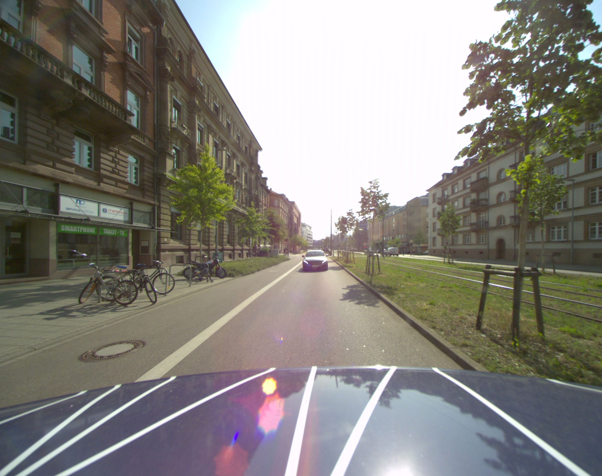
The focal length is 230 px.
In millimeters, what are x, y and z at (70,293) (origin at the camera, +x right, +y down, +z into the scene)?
(-7989, 1966, 8641)

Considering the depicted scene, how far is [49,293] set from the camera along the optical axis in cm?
857

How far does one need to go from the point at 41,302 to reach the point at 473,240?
4612cm

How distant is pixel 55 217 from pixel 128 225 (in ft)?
12.2

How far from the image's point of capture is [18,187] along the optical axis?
9465mm

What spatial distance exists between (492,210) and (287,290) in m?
36.8

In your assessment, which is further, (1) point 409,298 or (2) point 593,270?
(2) point 593,270

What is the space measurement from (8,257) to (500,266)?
131 feet

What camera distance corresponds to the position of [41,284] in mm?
9966

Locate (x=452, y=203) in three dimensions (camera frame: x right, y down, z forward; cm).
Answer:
(2867, -649, 4289)

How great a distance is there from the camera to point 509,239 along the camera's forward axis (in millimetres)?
29156

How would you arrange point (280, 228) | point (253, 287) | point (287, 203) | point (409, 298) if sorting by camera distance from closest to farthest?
point (409, 298) < point (253, 287) < point (280, 228) < point (287, 203)

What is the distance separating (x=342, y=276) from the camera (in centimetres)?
1635

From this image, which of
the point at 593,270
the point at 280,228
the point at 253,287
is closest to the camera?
the point at 253,287

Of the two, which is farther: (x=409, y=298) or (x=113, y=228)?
(x=113, y=228)

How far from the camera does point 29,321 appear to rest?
18.5 feet

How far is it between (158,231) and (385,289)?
1344 cm

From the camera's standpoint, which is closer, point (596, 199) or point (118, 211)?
point (118, 211)

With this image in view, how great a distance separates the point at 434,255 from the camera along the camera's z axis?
49546 mm

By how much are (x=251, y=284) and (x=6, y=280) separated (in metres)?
9.02

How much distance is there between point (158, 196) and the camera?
16841 mm

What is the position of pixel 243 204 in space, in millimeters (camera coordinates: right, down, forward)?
(-7937, -4654, 34022)

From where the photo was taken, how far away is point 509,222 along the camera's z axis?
2925 cm
